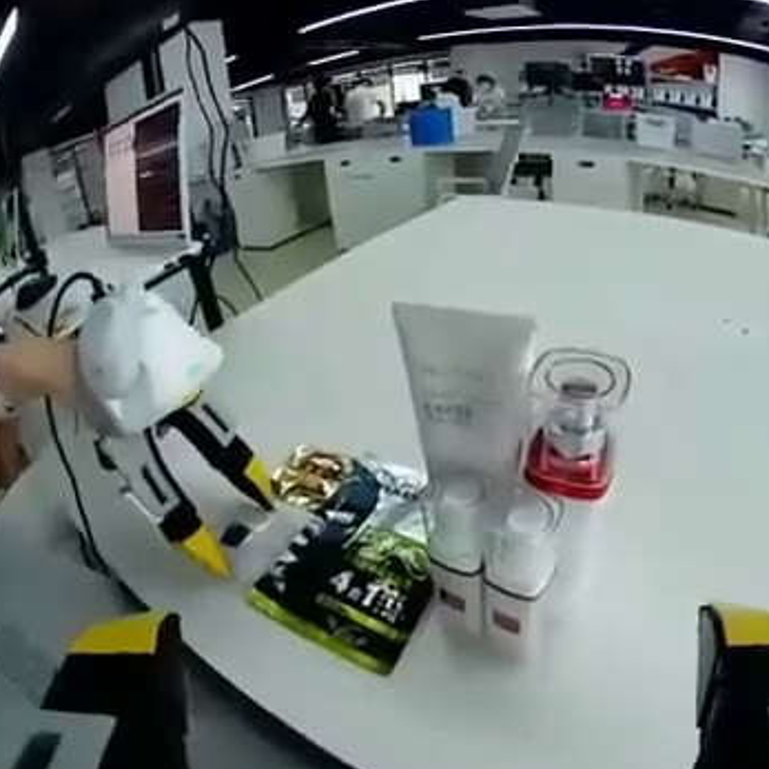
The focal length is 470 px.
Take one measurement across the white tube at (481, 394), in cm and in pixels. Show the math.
True span: about 5.0 cm
Edges: (411, 390), (526, 398)
Apparent span = sqrt((526 - 411)^2 + (398 - 390)^2) = 115 px
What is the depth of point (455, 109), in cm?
262.8
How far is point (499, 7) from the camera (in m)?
3.687
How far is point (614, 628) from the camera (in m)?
0.245
